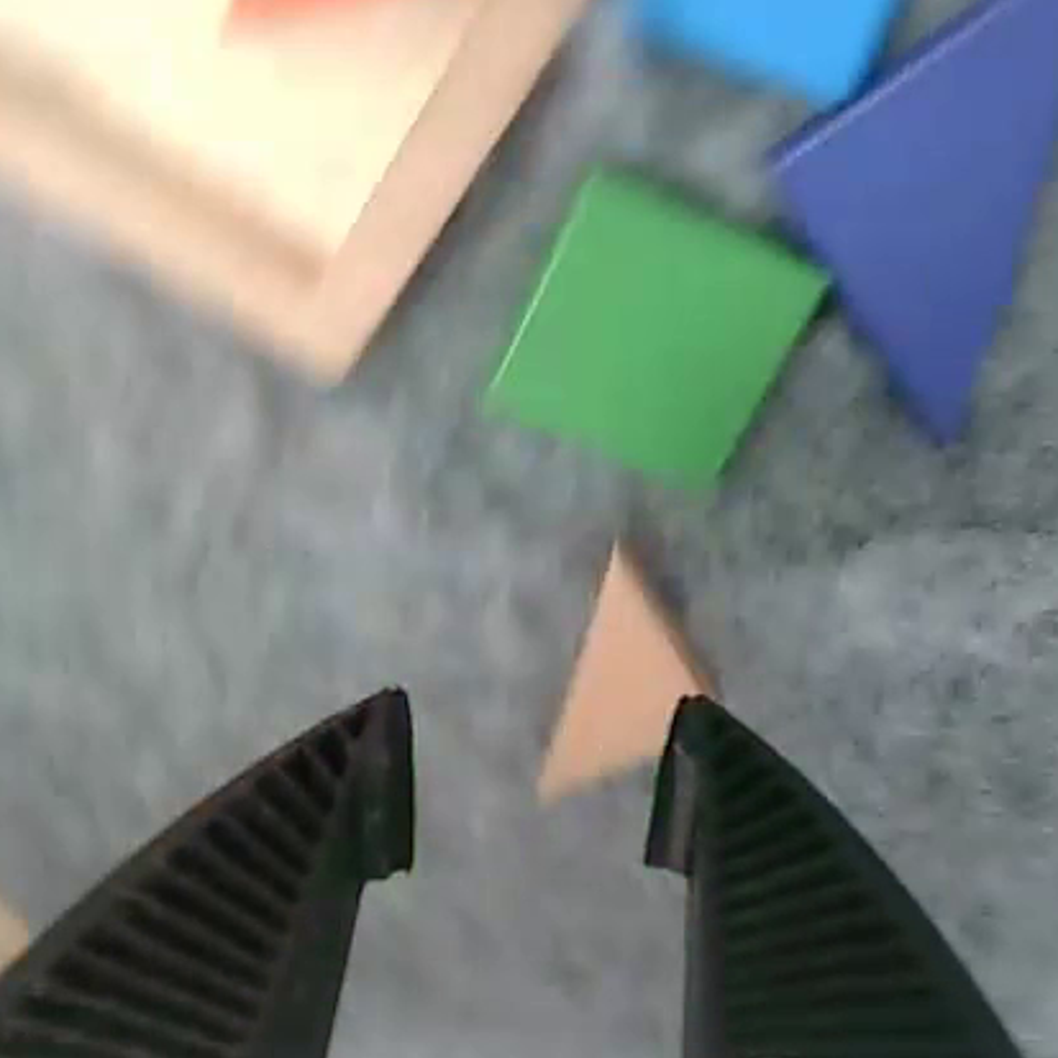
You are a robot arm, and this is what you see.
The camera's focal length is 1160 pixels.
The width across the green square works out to 3.4 cm.
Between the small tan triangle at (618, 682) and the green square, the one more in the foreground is the green square.
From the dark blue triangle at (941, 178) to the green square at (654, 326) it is 3.9 cm.
